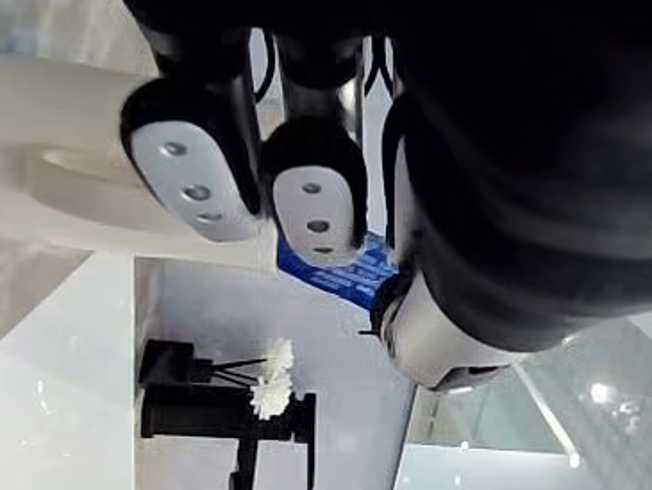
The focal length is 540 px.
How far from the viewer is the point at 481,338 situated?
0.08 metres

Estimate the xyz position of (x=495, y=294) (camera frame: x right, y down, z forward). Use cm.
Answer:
(2.2, 0.7, 6.9)

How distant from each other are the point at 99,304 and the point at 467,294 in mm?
411

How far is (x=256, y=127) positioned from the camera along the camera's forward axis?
117mm

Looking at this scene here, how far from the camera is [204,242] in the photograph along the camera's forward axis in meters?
0.20

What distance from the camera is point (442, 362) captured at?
0.10 m

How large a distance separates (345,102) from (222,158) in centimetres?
2.6

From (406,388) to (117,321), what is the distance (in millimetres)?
358

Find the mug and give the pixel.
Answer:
(38,165)

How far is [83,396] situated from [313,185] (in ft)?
1.39

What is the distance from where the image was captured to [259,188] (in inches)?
4.70

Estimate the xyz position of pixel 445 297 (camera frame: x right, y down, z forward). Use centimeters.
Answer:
(1.9, 0.8, 8.1)

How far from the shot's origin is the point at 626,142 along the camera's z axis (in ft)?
0.15

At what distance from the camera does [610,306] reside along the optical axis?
6.4cm

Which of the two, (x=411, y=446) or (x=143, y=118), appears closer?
(x=143, y=118)

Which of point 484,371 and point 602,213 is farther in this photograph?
point 484,371

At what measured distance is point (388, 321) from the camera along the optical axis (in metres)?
0.12

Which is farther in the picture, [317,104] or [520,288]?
[317,104]
